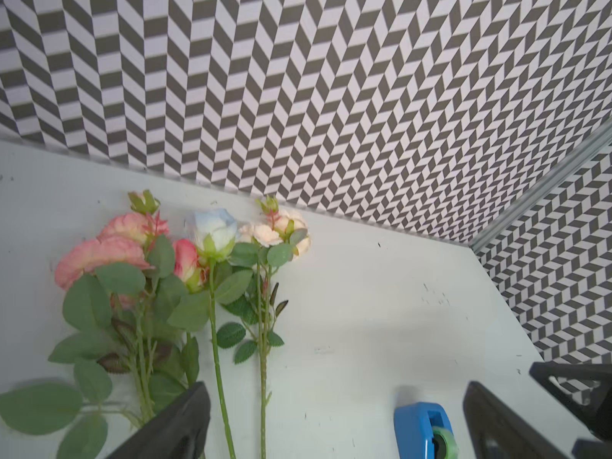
### If I drew a straight line from point (258, 360) to point (231, 122), how long would it be (m)? A rough figure will do. Leave out the unit.
0.34

### Can you measure point (498, 182) to point (573, 294) (m)? A rough figure will do. Leave out the unit.
0.31

### Can you tell how much farther the camera is from point (498, 182) than from point (258, 360) (m)? A rough figure will do. Leave out the unit.
0.33

### how far is it point (313, 417) to point (609, 150)
[m] A rough figure will do. Leave out the unit.
0.84

### How far off is point (137, 275) from whoever took this picture (m)? A rough figure will do. Leave out the unit.
0.28

### farther from camera: point (313, 417) or point (609, 150)?
point (609, 150)

### i need the depth for point (231, 122)
[m] A rough figure will do. Leave out the unit.
0.42

